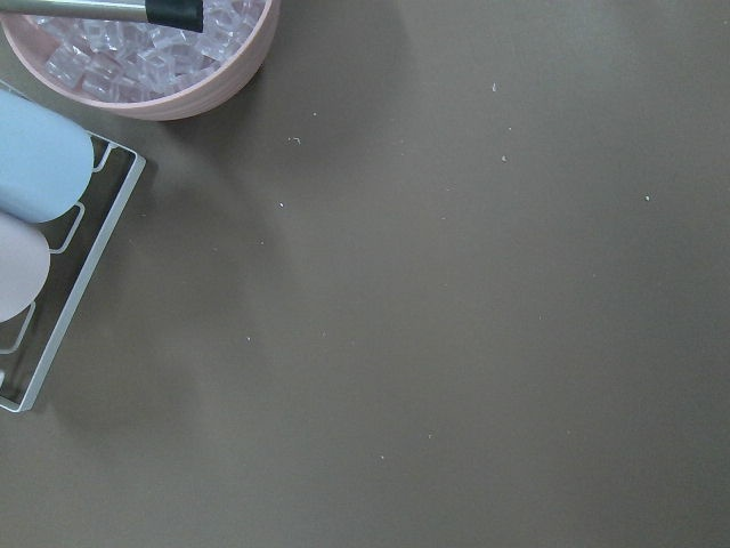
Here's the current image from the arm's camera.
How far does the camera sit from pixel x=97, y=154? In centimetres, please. Maybe 43.3 cm.
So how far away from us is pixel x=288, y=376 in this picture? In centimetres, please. Looks like 41.2 cm.
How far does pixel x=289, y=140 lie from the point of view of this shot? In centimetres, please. Its depth is about 43.2 cm.
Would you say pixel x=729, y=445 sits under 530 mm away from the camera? Yes
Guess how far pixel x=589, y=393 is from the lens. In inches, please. Pixel x=589, y=393 sits about 15.5 in away.
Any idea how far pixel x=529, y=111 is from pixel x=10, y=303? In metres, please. They're about 0.394 m apart.
